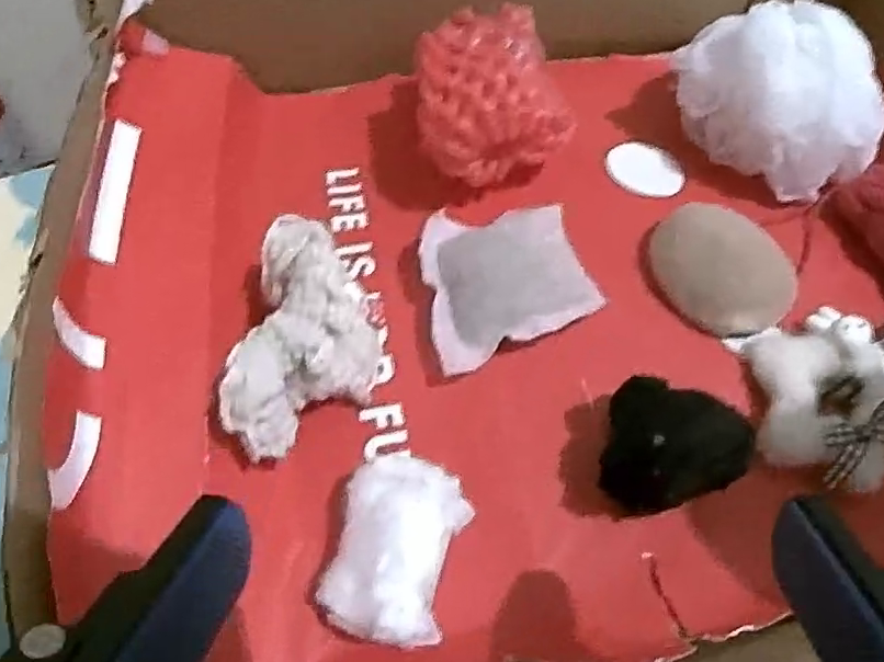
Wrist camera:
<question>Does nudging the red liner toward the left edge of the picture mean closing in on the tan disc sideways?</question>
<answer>no</answer>
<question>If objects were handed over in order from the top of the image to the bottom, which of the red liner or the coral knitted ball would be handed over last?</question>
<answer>the red liner</answer>
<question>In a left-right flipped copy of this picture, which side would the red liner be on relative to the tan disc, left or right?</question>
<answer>right</answer>
